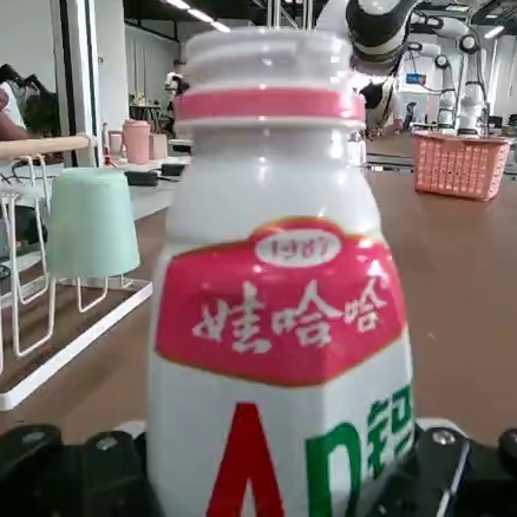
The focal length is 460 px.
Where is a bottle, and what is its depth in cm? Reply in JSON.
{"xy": [280, 368], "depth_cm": 7.5}
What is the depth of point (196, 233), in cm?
8.1
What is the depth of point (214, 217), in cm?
8.0
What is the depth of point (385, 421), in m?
0.087
